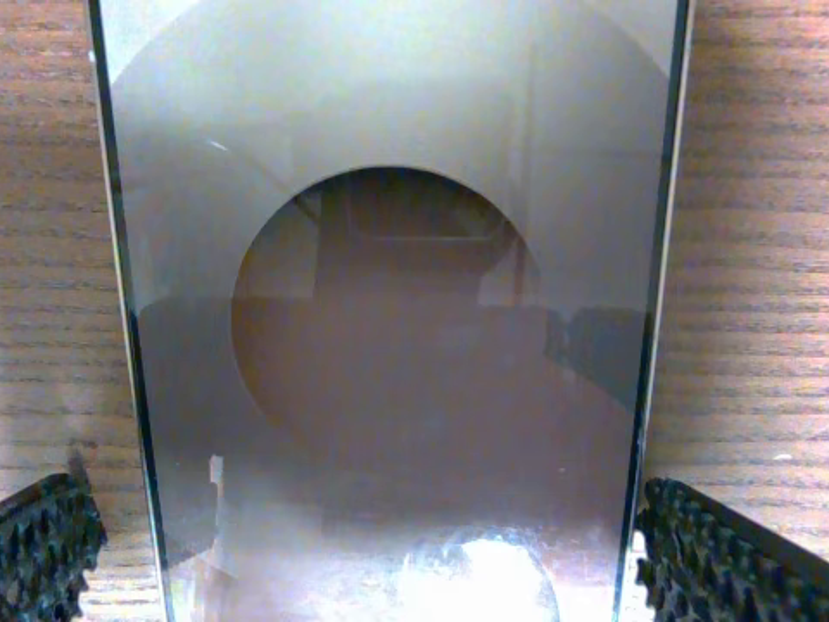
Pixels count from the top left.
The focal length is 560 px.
Looking through the wrist camera, the vertical separation between the gripper's forward line and the phone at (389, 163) is 5.7 centimeters up.
In the gripper's forward direction, the gap from the tips to the phone measures 0.6 centimeters.
In the left-right direction, the phone is displaced from the claw by 0.2 centimeters right.
